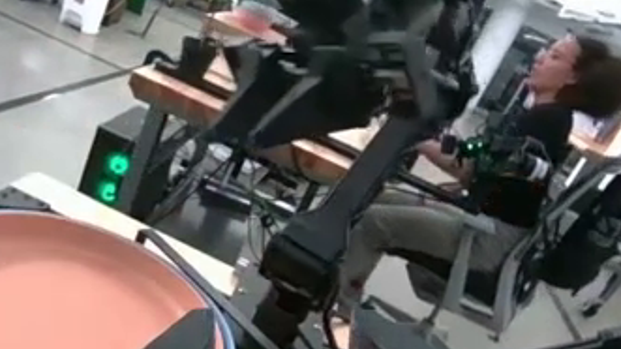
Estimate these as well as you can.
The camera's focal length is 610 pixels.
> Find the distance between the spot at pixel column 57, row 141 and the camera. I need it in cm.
Measured from the camera, the spot at pixel column 57, row 141 is 299 cm away.
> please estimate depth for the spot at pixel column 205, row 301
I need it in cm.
Relative to the camera, the spot at pixel column 205, row 301 sits at a depth of 41 cm.
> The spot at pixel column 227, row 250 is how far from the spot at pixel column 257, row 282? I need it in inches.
Straight-line distance, the spot at pixel column 257, row 282 to the spot at pixel column 227, row 250: 71 in.
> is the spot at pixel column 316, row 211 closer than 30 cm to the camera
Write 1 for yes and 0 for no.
0
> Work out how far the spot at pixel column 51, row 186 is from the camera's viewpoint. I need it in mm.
The distance from the camera to the spot at pixel column 51, row 186 is 817 mm.
